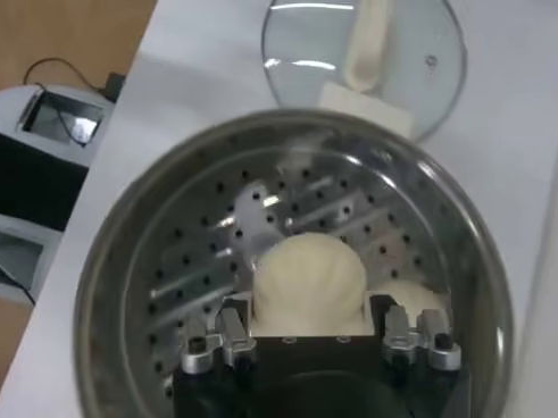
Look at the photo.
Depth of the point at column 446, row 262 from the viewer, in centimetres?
about 30.0 cm
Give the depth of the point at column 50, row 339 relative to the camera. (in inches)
about 17.5 in
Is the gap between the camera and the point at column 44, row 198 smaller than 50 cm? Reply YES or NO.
NO
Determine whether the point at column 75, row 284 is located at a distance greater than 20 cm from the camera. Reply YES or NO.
YES
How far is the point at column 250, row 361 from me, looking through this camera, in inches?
about 5.8 in
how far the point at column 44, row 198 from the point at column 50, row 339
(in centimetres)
about 52.0 cm
